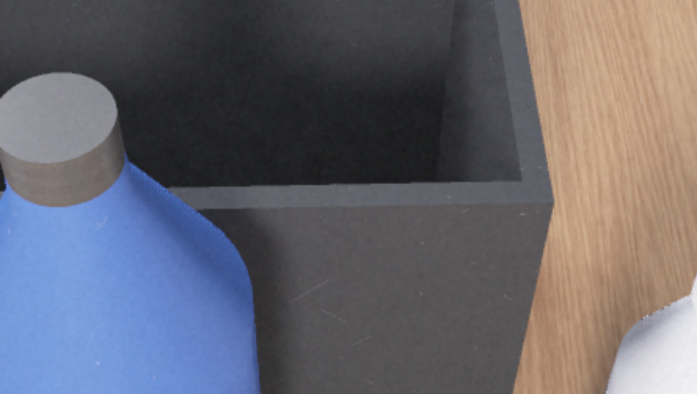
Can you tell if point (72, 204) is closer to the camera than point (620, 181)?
Yes
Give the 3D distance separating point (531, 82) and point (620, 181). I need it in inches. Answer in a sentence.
That's roughly 11.1 in.
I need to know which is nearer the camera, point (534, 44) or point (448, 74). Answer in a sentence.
Point (448, 74) is nearer the lens.
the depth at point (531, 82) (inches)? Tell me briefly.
Roughly 17.4 in from the viewpoint.
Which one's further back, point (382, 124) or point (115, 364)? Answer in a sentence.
Point (382, 124) is farther.
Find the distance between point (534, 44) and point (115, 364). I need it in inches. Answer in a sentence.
I'd say 19.8 in.
